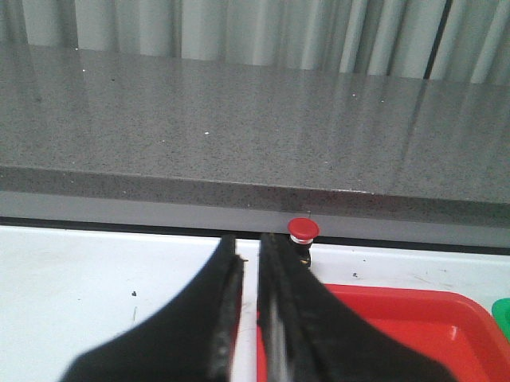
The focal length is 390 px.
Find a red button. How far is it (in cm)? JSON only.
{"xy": [304, 228], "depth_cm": 48.4}
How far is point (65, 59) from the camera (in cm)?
101.6
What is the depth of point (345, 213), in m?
0.55
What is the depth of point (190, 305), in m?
0.08
